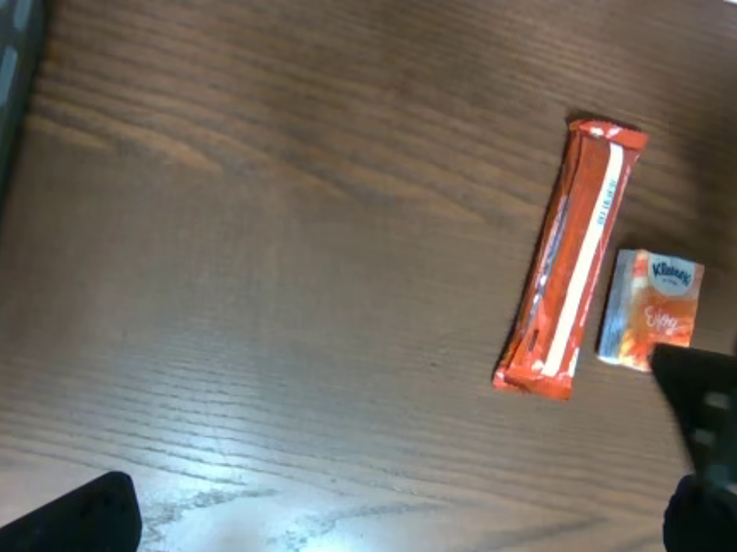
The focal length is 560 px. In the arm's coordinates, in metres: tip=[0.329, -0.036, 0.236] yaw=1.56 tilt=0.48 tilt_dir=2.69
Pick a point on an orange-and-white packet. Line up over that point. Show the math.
Orange-and-white packet: at (537, 364)
Spot straight below the gripper: (307, 355)
Error right in the picture ≈ 0.142 m
Error up in the picture ≈ -0.006 m
Picture right, in the arm's axes = (cos(yaw), sin(yaw)) = (cos(1.56), sin(1.56)) = (0.011, 1.000)
Picture up, in the arm's axes = (-sin(yaw), cos(yaw)) = (-1.000, 0.011)
Move = error right × picture right + error up × picture up = 0.142 × (0.011, 1.000) + (-0.006) × (-1.000, 0.011) = (0.008, 0.142) m
New position = tip + move = (0.329, -0.036) + (0.008, 0.142) = (0.337, 0.106) m
Distance to move = √(0.008² + 0.142²) = 0.142 m
Lined up before moving (within 0.02 m)? 0.142 ≥ 0.02, so no
